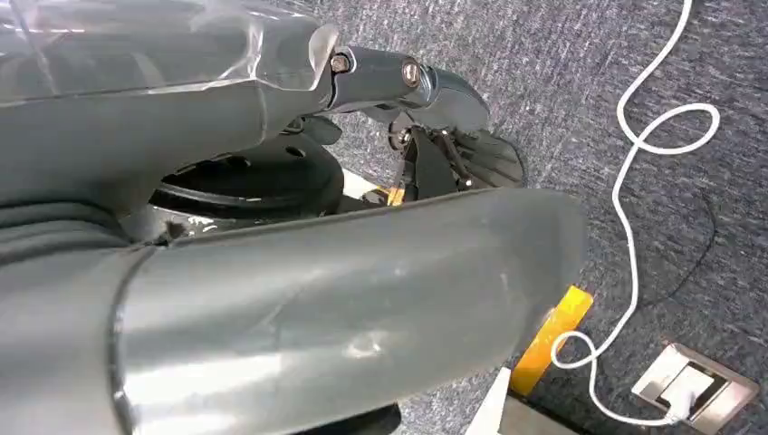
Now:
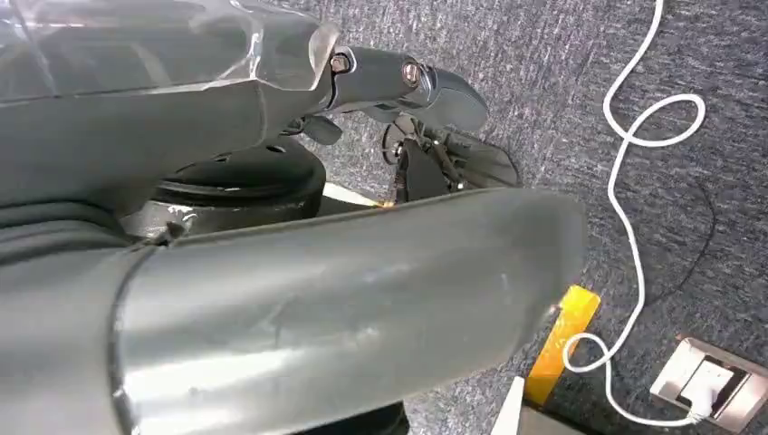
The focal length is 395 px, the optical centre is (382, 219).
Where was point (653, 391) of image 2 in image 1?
[635, 390]
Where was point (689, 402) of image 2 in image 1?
[668, 404]
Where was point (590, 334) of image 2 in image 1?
[580, 333]
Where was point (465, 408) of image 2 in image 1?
[451, 393]
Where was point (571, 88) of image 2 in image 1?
[586, 87]
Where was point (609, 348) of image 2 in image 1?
[596, 347]
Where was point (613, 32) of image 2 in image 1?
[635, 32]
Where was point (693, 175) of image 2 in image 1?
[699, 186]
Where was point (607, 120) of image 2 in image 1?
[619, 124]
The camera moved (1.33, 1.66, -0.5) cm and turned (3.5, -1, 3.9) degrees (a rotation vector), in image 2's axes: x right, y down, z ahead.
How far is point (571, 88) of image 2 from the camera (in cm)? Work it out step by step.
Same point in image 1: (586, 87)
Lens distortion: small
With the camera's turn undone = (586, 87) rotated by (-3.5, 1, -3.9) degrees = (582, 99)
Disparity in x = 582 - 571 = 11 px
Pixels from centre = 582 - 382 = 200 px
Depth = (focal length * move right - pixels from centre * move ahead) / disparity = (395 * 1.33 - 200 * (-0.5)) / 11 = (525.35 - (-100)) / 11 = 625.35 / 11 = 56.9 cm
